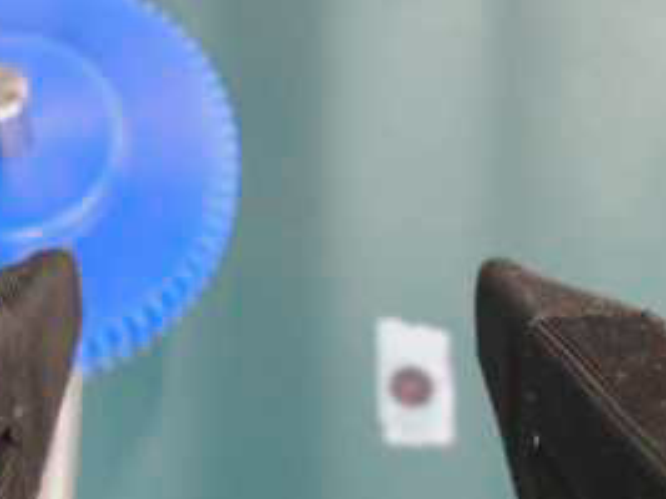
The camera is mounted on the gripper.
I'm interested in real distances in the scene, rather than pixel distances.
How far off is the spot at (x=582, y=31) from the spot at (x=36, y=138)? -> It comes to 17.2 centimeters.
What's the distance to the spot at (x=285, y=36) from the camera position? -> Around 43.7 centimeters.
What's the depth to the spot at (x=108, y=497)? -> 37.2 centimeters or so.
Estimate the true distance between the spot at (x=300, y=300) and the spot at (x=285, y=36). -> About 8.2 centimeters.
Is the spot at (x=36, y=138) farther from the camera than the spot at (x=515, y=78)? Reply YES or NO. -> NO
